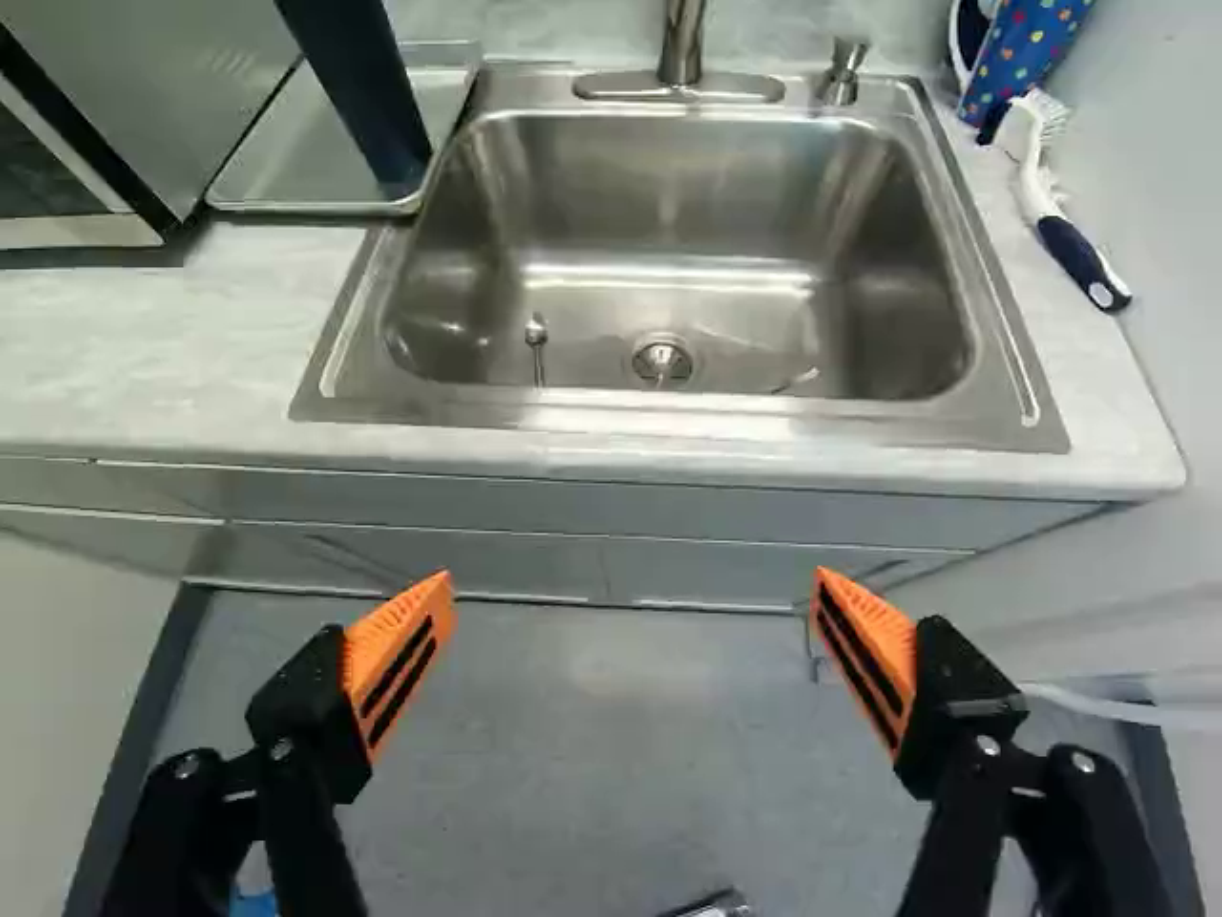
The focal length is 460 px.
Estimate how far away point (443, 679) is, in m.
1.107
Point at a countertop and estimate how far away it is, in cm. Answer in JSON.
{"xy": [155, 365], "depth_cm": 40.4}
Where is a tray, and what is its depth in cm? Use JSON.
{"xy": [289, 176], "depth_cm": 47.9}
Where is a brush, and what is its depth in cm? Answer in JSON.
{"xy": [1074, 237], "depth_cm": 42.5}
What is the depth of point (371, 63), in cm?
40.3
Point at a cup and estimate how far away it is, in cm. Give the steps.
Pixel: (359, 92)
Edge pixels: (331, 103), (404, 64)
Size in pixels = √((404 - 331)² + (103 - 64)²) = 83 px
True size ≈ 7.9 cm
Distance = focal length · true size / size in pixels = 460 · 7.9 / 83 = 43.8 cm
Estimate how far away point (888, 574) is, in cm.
66.2
